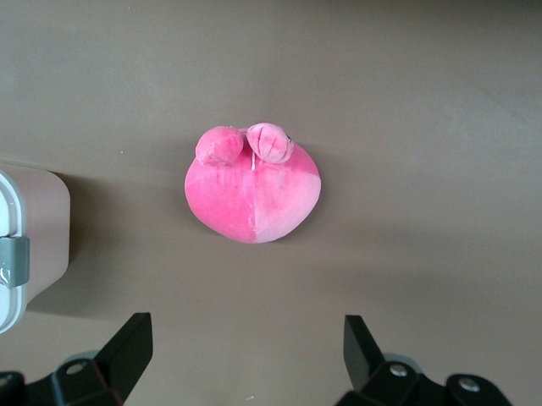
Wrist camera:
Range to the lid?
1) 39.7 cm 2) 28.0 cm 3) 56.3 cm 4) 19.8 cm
1
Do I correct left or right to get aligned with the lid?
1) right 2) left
2
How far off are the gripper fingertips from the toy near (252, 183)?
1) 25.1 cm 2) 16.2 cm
1
